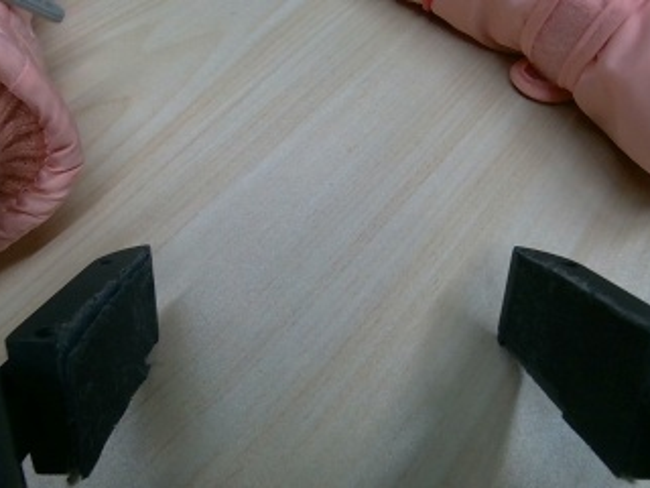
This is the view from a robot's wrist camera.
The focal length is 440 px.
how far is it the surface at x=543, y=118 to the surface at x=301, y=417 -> 0.115 m
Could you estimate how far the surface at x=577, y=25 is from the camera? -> 0.125 m
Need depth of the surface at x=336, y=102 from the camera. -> 0.139 m
